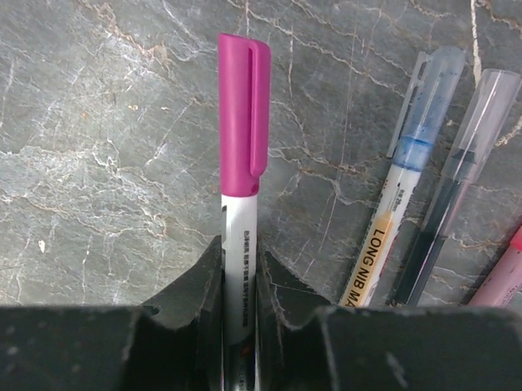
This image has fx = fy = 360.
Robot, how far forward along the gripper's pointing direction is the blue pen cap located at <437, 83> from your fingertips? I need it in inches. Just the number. 1.2
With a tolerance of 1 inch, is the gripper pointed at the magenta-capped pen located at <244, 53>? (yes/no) No.
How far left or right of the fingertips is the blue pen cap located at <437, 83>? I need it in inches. 2.7 to the right
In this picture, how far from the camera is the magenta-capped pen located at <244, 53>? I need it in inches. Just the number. 3.4
